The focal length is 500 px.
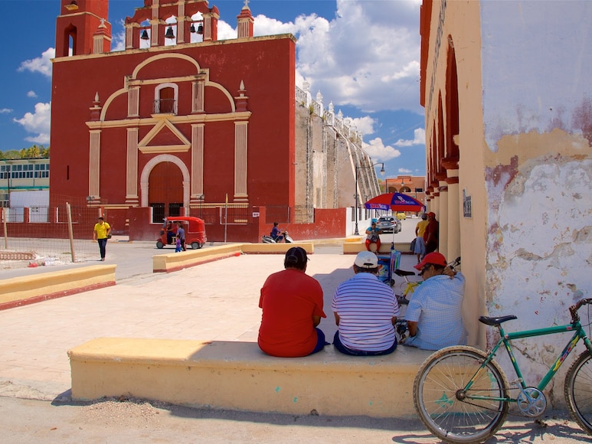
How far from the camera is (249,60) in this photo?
28.5 meters

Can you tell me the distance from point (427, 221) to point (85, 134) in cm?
2619

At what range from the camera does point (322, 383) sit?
367 centimetres

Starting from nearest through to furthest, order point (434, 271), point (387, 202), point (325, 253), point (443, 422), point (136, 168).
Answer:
point (443, 422), point (434, 271), point (387, 202), point (325, 253), point (136, 168)

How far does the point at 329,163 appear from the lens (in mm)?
42225

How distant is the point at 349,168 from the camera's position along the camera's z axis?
4660 centimetres

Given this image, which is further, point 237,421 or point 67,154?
point 67,154

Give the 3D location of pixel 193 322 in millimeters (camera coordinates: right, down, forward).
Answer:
(-1389, 1369, 6924)

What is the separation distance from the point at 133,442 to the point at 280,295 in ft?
4.47

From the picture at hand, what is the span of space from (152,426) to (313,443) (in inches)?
46.1

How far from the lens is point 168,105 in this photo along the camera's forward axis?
29.9m

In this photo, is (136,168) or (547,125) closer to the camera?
(547,125)

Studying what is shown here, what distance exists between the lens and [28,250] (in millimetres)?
19317

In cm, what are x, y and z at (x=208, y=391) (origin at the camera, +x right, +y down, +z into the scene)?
(-66, 129, 386)

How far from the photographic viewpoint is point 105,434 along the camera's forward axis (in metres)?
3.48

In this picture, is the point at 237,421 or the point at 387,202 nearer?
the point at 237,421

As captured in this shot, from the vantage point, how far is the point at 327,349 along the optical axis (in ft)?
13.0

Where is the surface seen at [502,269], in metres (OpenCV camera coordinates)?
(1.49, 0.34, 3.57)

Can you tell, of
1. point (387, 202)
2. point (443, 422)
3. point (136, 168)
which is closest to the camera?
point (443, 422)

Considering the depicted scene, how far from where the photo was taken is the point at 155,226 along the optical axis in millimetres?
25812

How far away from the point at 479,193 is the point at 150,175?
28061 millimetres

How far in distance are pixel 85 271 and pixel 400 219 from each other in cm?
6122

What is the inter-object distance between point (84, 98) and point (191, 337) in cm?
2977
